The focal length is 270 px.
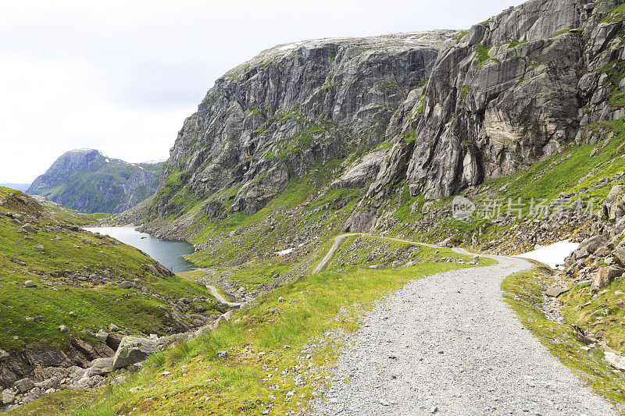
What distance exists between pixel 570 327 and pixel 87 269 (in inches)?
2249

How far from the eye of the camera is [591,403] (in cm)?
848

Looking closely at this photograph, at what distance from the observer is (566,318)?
56.7ft

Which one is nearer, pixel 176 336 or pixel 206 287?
pixel 176 336

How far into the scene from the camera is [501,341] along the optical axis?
13.1 m

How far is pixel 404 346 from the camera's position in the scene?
12.7 meters

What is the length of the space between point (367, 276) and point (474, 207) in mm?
63925

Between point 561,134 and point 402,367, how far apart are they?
95.8 metres

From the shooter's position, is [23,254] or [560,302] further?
[23,254]

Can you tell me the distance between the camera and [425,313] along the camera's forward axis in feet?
56.2

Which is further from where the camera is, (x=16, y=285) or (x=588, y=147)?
(x=588, y=147)

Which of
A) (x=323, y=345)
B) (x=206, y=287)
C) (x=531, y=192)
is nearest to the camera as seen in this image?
(x=323, y=345)

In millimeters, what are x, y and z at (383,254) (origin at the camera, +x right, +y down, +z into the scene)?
(19037, 12411, 73500)

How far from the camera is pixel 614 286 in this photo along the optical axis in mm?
17000

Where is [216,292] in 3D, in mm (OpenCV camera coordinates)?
(-27017, 23819, 77062)

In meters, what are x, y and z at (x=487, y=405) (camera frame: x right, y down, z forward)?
(5.33, 6.04, 8.34)

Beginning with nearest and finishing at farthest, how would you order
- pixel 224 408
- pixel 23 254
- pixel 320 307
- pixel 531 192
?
1. pixel 224 408
2. pixel 320 307
3. pixel 23 254
4. pixel 531 192

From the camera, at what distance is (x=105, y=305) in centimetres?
3288

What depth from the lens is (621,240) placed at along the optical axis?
71.8 ft

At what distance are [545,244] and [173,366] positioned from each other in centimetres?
5920

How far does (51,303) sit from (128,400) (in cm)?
2681

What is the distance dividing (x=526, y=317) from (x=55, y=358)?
3473cm

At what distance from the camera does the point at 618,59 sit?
7394 cm
